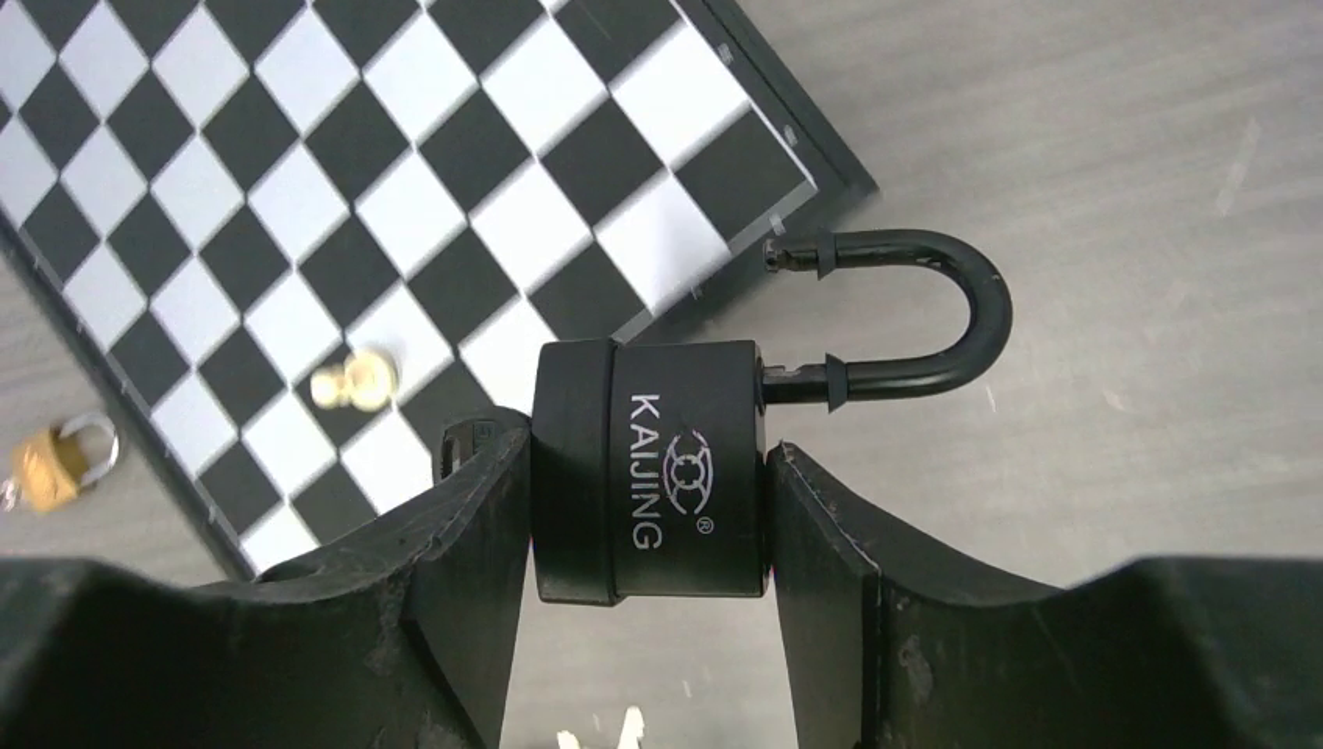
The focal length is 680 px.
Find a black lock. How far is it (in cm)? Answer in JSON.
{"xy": [649, 412], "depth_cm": 13.7}
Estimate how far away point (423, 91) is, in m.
0.255
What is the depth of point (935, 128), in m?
0.235
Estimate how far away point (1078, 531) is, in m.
0.238
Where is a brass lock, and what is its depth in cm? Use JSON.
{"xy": [52, 472], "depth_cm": 33.0}
